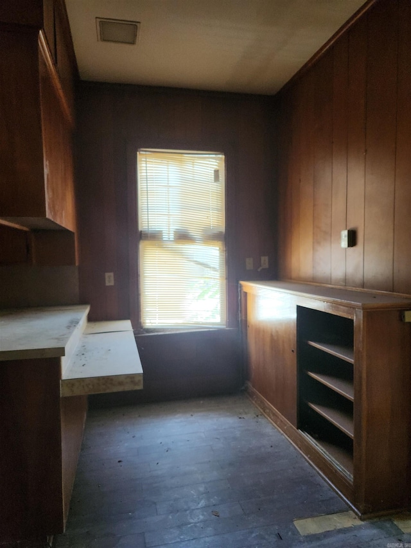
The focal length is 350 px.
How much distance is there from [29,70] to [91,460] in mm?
2111

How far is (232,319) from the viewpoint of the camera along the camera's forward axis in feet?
10.3

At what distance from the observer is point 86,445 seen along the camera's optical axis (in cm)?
228

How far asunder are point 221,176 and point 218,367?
1703mm

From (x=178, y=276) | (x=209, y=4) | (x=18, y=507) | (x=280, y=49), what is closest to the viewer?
(x=18, y=507)

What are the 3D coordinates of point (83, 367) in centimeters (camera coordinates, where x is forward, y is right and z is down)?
(157, -55, 42)

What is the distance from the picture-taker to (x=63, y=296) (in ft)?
9.02

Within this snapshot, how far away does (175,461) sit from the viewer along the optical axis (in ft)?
6.84

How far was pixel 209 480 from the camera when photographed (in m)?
1.90

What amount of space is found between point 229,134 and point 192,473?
8.59 ft

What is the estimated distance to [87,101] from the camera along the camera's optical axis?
2.81 meters

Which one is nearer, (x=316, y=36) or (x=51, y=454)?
(x=51, y=454)

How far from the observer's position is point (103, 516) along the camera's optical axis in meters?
1.66

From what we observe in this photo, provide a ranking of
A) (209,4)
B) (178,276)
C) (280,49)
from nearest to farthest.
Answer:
(209,4), (280,49), (178,276)

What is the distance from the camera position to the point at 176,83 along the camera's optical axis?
9.48ft

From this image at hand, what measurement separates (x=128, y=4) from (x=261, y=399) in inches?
110

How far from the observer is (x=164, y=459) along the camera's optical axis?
6.93 feet

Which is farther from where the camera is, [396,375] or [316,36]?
[316,36]

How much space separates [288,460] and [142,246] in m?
1.91

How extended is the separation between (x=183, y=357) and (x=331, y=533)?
68.5 inches

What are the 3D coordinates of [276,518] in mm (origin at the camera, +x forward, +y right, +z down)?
(1620, 328, 1132)

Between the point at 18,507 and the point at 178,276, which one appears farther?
the point at 178,276

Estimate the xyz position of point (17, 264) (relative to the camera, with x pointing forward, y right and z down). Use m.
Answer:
(2.38, -1.28, -0.07)
